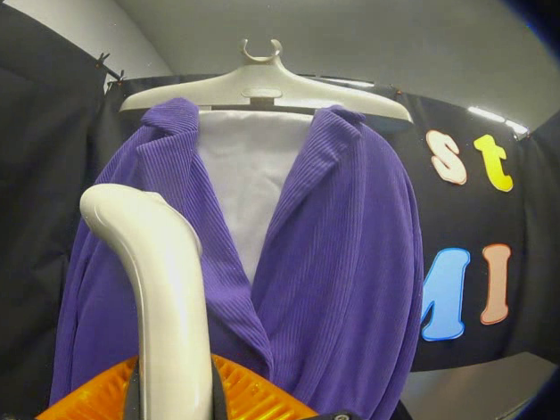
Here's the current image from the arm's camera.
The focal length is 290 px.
- white inner panel pixel: <251, 174>
